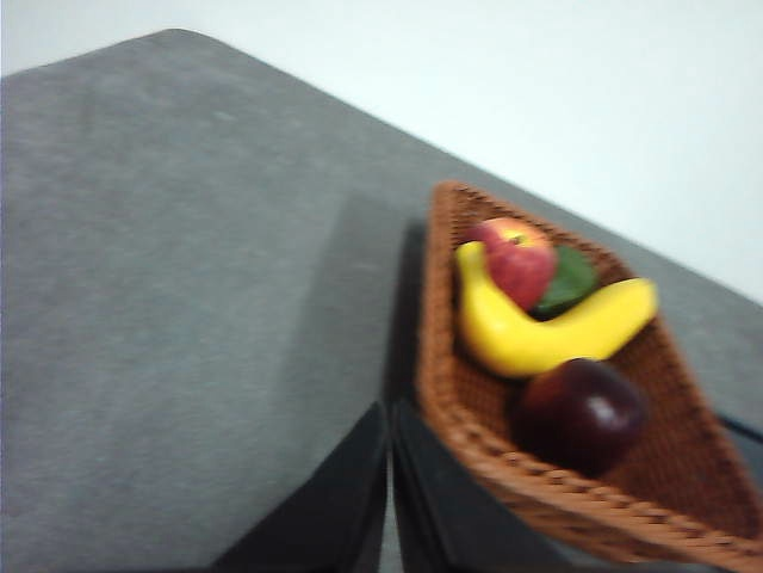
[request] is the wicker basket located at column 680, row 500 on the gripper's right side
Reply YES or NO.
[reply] YES.
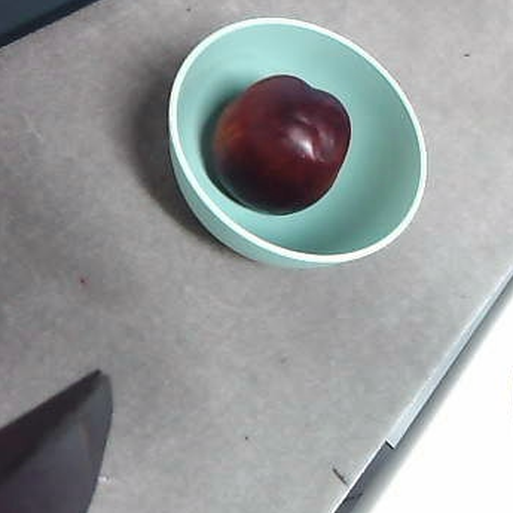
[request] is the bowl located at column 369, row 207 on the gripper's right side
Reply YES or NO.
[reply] YES.
